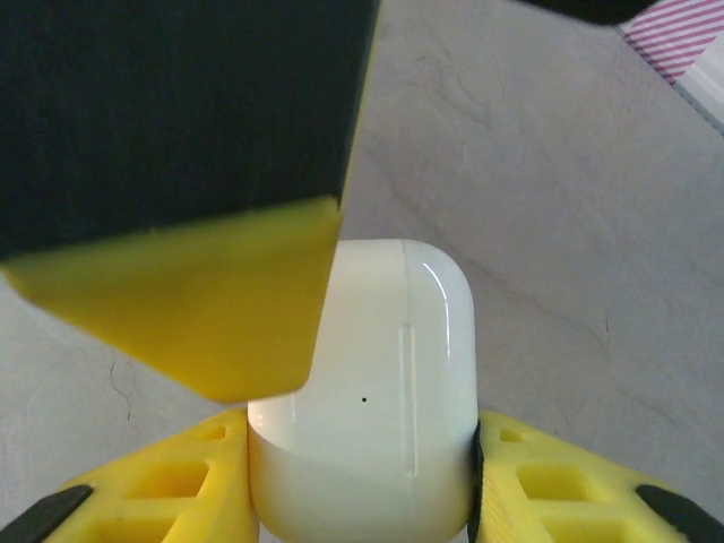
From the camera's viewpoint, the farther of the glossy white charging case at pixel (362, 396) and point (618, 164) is point (618, 164).
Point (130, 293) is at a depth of 7 centimeters.
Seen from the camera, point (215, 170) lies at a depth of 6 centimeters.
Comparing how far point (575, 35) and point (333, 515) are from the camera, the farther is point (575, 35).
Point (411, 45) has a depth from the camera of 43 centimeters.
